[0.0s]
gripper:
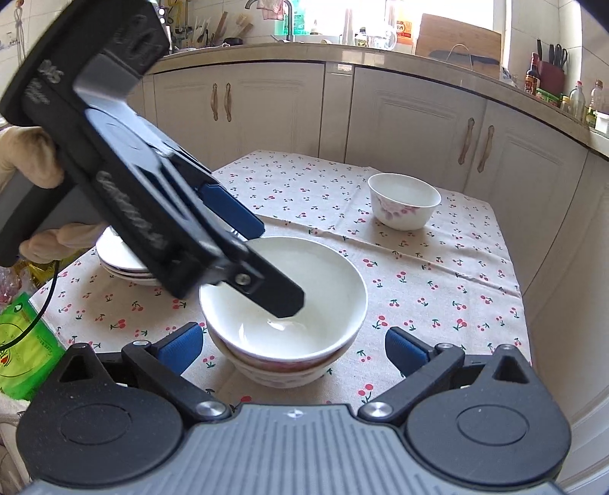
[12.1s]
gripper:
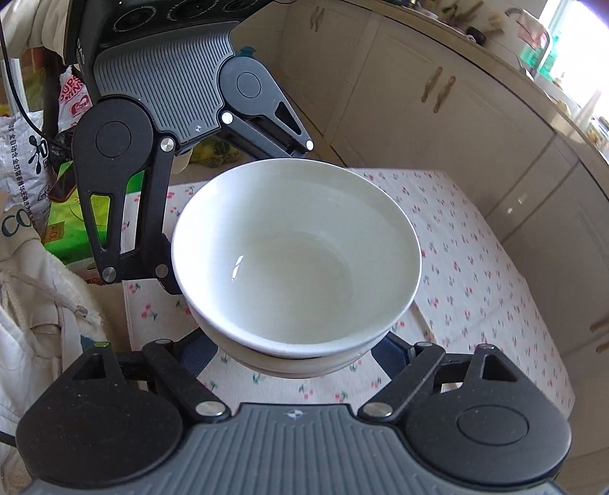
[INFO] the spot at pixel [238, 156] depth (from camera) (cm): 115.3
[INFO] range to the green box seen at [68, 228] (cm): 46.9
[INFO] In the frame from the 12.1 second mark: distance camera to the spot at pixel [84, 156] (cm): 9.3
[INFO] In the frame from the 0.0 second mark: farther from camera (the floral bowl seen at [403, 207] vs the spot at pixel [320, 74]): spot at pixel [320, 74]
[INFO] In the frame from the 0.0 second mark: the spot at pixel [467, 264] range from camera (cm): 32.5
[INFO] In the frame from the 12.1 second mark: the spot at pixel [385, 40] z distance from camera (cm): 75.7
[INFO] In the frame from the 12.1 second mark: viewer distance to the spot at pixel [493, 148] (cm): 57.5
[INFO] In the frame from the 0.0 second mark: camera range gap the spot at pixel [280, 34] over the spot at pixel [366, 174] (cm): 48.2
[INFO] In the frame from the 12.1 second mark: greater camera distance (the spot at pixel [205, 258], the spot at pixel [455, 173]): spot at pixel [455, 173]
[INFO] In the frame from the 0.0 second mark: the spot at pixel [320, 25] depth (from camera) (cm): 97.7
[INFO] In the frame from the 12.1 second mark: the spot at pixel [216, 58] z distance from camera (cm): 12.6
